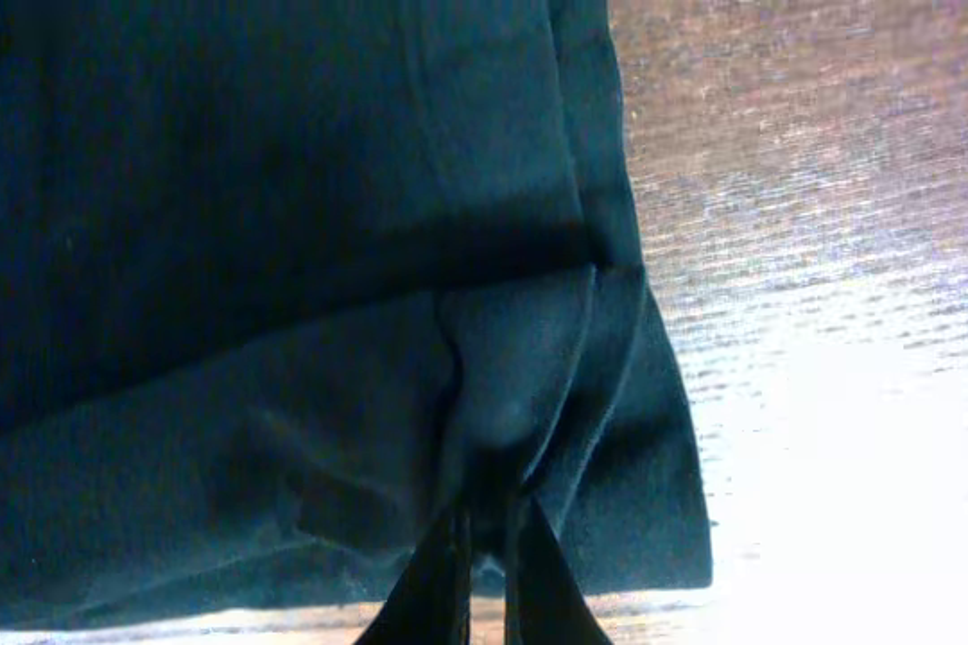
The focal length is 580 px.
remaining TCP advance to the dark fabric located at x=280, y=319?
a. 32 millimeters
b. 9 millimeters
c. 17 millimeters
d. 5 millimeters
a
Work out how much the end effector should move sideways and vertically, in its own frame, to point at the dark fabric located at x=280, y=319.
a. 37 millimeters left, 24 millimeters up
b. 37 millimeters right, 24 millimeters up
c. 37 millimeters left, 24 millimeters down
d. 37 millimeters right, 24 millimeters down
a
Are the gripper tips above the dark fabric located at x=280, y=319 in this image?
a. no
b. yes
a
